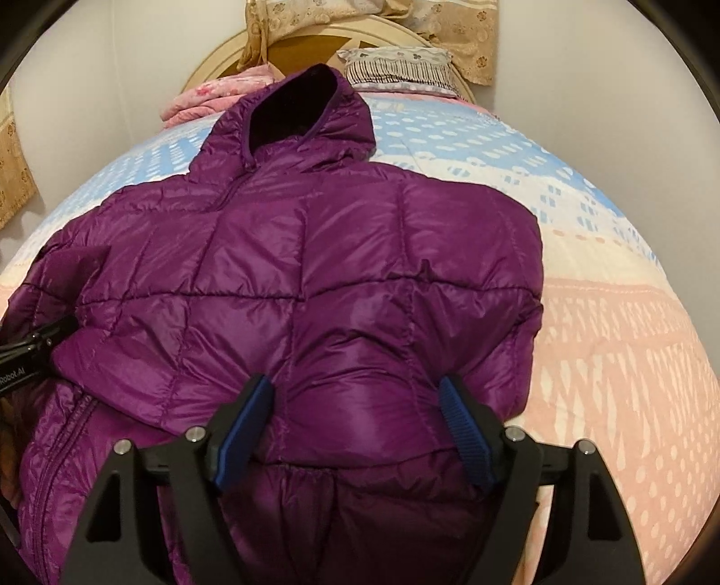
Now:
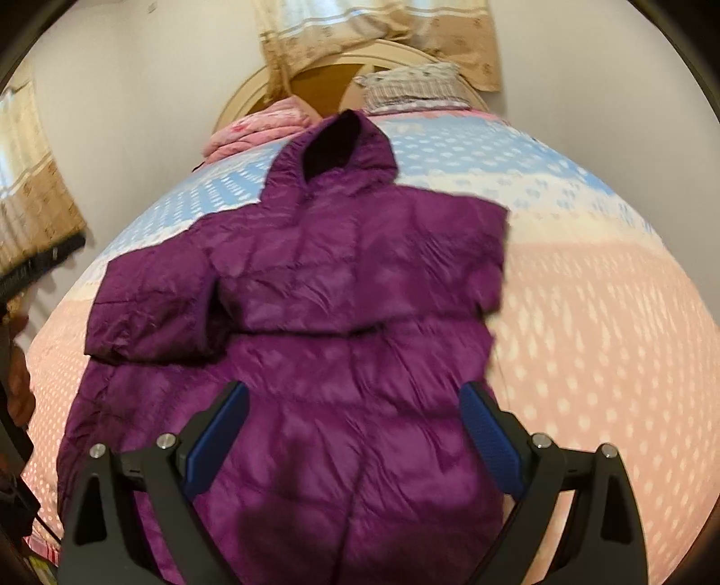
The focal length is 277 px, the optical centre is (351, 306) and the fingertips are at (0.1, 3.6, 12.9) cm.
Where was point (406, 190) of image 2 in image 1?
[386, 170]
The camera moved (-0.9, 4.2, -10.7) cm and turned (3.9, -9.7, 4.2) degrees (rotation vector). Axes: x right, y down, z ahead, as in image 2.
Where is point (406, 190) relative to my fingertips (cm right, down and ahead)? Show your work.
In image 1: (386, 170)
Lens distortion: too large to triangulate
Estimated depth: about 31.6 cm
Right of the camera: about 6.7 cm
Down from the camera: about -14.4 cm
Offset = (right, down, depth) - fingertips = (6.7, -14.4, 31.6) - (0.1, 3.6, 12.9) = (6.6, -18.0, 18.7) cm
Between the fingers? no
